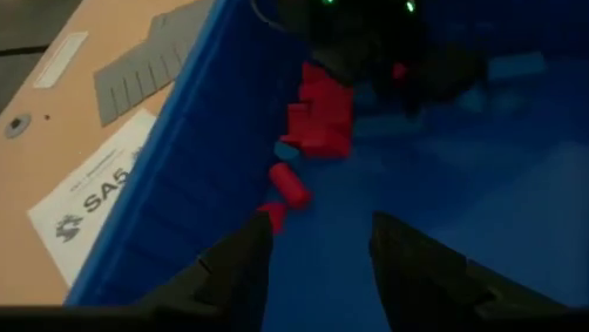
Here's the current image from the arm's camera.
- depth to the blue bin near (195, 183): 37.6 cm
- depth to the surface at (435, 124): 46.8 cm
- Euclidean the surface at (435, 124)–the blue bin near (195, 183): 29.6 cm
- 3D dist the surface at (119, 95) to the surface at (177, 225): 52.6 cm
